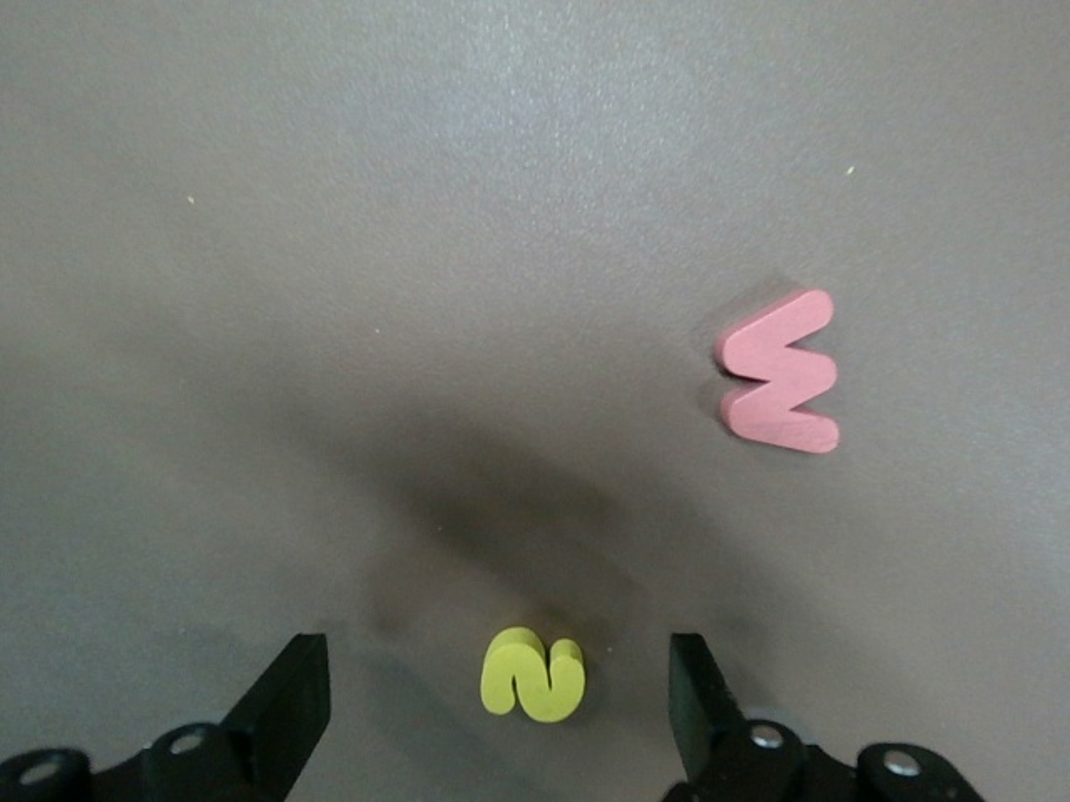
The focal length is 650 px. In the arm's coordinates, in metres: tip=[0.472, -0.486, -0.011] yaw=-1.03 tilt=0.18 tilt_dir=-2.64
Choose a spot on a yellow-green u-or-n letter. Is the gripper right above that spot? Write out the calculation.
Yellow-green u-or-n letter: pixel (547, 689)
Spot straight below the gripper: (499, 653)
Offset right in the picture ~ 0.013 m
Offset up in the picture ~ -0.002 m
Picture right, in the arm's axes = (cos(yaw), sin(yaw)) = (cos(-1.03), sin(-1.03)) = (0.515, -0.857)
Picture up, in the arm's axes = (-sin(yaw), cos(yaw)) = (0.857, 0.515)
Move = offset right * picture right + offset up * picture up = 0.013 * (0.515, -0.857) + (-0.002) * (0.857, 0.515) = (0.005, -0.012) m
New position = tip + move = (0.472, -0.486) + (0.005, -0.012) = (0.477, -0.498) m
Length of the move = sqrt(0.005**2 + (-0.012)**2) = 0.013 m
Lined up (within 0.02 m)? 0.013 < 0.02, so yes
